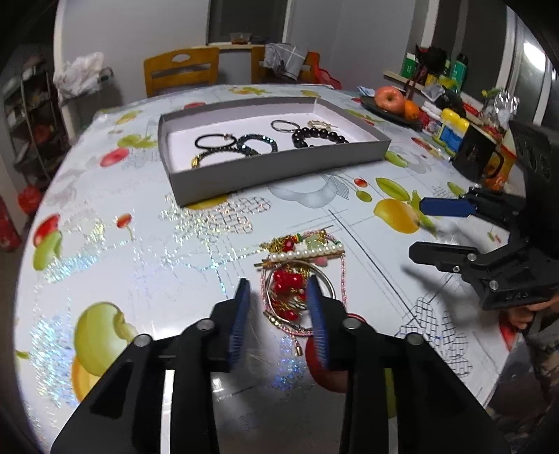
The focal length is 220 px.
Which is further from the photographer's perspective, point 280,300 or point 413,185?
point 413,185

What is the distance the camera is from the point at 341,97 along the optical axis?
557 millimetres

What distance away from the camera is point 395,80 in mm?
837

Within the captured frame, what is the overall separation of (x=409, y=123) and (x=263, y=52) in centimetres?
95.5

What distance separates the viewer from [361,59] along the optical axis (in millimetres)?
955

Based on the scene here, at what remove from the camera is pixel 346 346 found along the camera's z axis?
6.9 centimetres

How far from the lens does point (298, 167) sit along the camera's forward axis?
8.60 inches

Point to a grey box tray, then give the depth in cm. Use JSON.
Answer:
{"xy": [280, 168], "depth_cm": 20.6}

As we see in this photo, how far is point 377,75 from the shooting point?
0.92 m

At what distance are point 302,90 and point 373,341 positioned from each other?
67.3 centimetres

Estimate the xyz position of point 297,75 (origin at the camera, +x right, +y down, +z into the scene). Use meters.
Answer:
(0.104, -0.912, 1.027)

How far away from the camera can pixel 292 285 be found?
0.14 meters

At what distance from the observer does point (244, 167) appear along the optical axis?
18.5 cm

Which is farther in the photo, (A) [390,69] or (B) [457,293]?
(A) [390,69]

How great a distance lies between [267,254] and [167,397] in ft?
0.40

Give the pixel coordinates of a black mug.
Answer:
(475, 157)

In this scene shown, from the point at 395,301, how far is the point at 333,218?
93mm

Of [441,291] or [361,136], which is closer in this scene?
[441,291]

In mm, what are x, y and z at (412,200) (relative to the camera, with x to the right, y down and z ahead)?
(166, -37, 231)
